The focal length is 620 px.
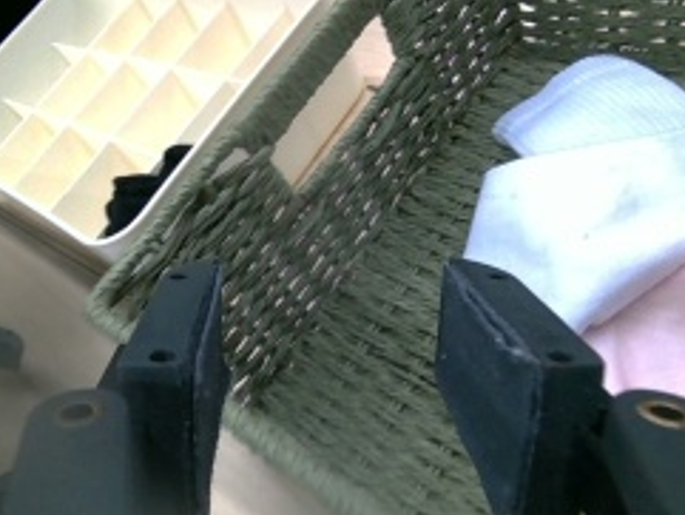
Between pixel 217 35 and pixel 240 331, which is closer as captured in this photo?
pixel 240 331

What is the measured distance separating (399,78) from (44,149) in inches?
11.46

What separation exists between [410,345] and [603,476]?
0.659ft

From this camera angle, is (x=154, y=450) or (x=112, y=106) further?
(x=112, y=106)

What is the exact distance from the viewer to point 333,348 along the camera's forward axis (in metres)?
0.285

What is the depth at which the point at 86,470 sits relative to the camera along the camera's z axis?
58 millimetres

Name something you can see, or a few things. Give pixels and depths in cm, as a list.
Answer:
- white sock [626,214]: 23.7 cm

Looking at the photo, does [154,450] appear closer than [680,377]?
Yes

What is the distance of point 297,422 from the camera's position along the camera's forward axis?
0.271 meters

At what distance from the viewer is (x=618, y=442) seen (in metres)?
0.070

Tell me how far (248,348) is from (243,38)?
0.850 ft

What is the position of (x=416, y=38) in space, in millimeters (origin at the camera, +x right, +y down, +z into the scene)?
(31, -96, 277)

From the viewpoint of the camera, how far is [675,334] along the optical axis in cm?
23.0

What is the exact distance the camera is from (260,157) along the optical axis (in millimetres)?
228

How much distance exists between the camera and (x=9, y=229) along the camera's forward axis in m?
0.451

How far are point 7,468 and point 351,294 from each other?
21.8 centimetres

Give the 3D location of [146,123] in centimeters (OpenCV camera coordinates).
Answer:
(-12.9, -8.8, 39.5)

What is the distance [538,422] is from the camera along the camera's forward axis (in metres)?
0.075
